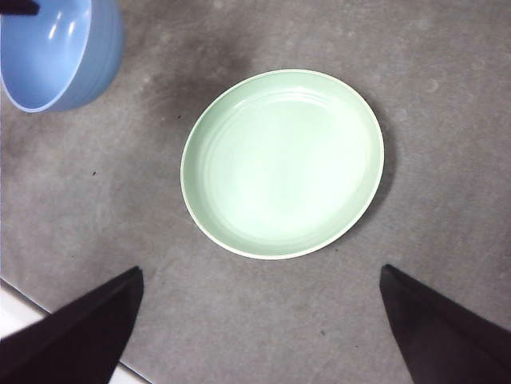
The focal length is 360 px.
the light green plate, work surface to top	0.9 inches
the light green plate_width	7.8 inches
